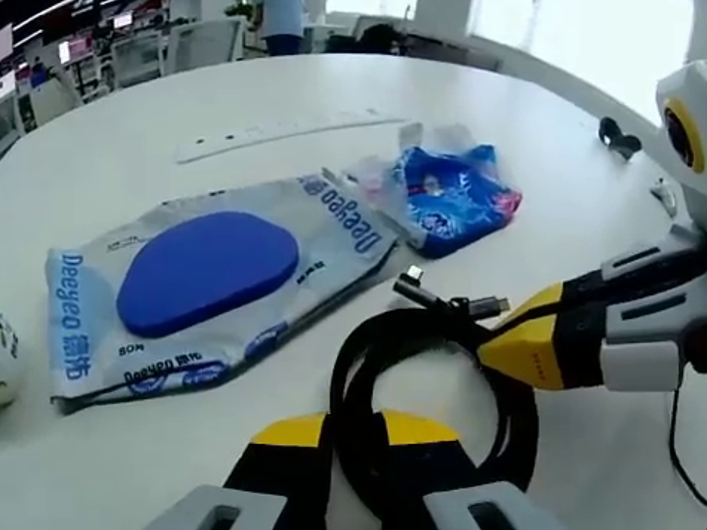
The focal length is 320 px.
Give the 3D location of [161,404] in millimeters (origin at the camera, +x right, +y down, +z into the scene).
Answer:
(-90, 64, 116)

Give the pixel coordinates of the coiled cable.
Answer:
(432, 362)

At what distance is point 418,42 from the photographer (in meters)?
2.074

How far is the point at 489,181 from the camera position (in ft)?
0.845

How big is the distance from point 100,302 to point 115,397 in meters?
0.061

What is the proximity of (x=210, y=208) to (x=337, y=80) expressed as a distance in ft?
1.509

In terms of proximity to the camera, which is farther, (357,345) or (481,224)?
(481,224)

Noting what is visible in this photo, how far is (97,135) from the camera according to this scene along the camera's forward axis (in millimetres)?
331

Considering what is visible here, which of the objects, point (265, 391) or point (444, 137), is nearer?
point (265, 391)

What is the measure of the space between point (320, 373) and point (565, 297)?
4.76 inches

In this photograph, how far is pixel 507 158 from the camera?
35.9cm

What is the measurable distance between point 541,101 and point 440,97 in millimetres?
639

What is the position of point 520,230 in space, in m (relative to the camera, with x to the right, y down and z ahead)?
(0.145, -0.031, 0.244)

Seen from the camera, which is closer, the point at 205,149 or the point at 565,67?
the point at 205,149

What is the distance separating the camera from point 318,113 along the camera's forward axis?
14.86 inches

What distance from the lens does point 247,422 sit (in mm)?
119

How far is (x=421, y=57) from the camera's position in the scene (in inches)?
83.55

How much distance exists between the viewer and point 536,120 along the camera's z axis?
1.897ft
